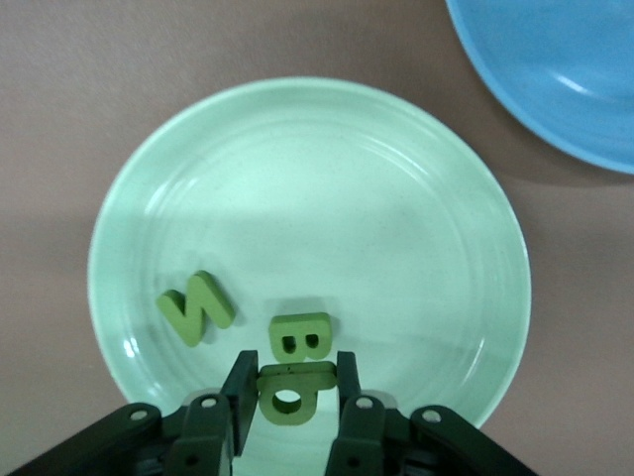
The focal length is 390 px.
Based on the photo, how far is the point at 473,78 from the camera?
0.554 feet

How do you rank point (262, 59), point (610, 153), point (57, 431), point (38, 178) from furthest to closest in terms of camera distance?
point (57, 431) → point (38, 178) → point (262, 59) → point (610, 153)

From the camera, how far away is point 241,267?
192mm

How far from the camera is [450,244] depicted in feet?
0.593

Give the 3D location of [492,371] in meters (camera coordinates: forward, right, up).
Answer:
(0.176, 0.080, -0.059)

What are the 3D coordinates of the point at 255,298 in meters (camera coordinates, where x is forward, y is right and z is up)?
(0.196, -0.033, -0.029)

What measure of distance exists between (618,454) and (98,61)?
33.1 cm

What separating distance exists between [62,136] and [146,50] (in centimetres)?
6.0

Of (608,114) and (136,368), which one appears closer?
(608,114)

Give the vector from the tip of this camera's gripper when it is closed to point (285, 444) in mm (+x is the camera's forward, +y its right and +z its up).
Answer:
(44, -8, -48)

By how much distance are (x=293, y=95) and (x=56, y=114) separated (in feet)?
0.400

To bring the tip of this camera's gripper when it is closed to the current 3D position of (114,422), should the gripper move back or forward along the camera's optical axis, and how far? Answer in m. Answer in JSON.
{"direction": "back", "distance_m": 0.059}

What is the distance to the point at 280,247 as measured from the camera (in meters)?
0.189

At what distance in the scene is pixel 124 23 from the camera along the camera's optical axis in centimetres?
17.4

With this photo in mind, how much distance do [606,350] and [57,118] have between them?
11.66 inches

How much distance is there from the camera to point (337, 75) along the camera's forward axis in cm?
17.3

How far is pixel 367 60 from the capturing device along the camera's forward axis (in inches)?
6.70

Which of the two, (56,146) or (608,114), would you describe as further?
(56,146)

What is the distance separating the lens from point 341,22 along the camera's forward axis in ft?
0.550

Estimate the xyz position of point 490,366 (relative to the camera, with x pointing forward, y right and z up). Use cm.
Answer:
(17.7, 7.9, -5.7)

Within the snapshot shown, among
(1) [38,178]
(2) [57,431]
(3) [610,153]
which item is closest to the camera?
(3) [610,153]

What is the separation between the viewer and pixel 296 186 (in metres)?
0.181

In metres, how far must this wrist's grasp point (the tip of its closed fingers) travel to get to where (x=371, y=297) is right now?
0.057

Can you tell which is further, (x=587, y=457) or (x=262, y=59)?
(x=587, y=457)

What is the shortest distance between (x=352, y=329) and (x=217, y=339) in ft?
0.233

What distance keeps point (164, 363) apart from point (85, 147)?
116 millimetres

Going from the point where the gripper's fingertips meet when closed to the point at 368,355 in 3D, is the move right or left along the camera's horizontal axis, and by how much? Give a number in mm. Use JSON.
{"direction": "right", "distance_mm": 35}
